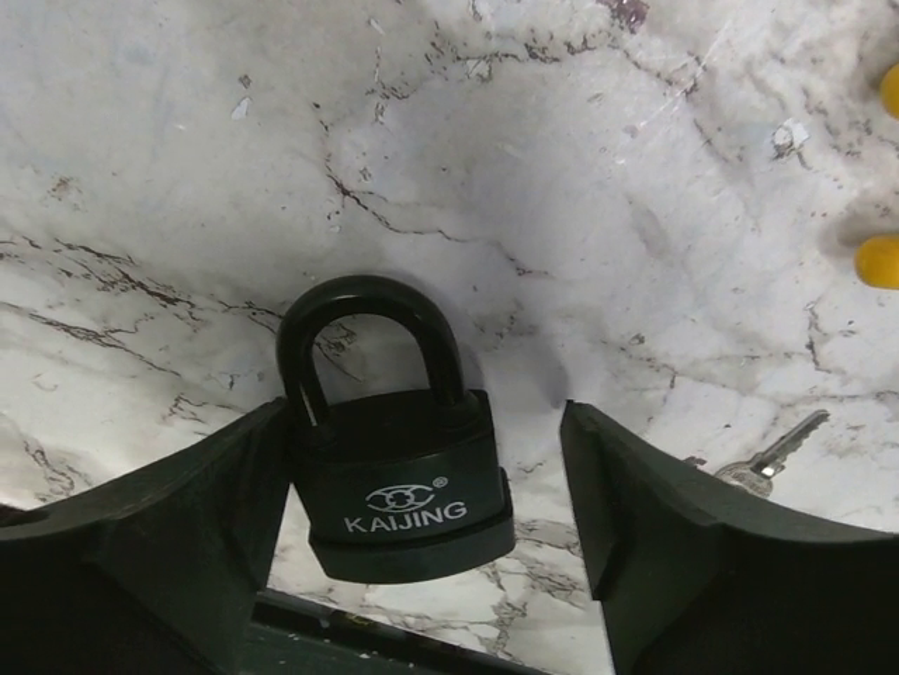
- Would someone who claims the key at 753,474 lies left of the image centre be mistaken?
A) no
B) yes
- B
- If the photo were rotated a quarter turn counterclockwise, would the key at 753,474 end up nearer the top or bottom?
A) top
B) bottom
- A
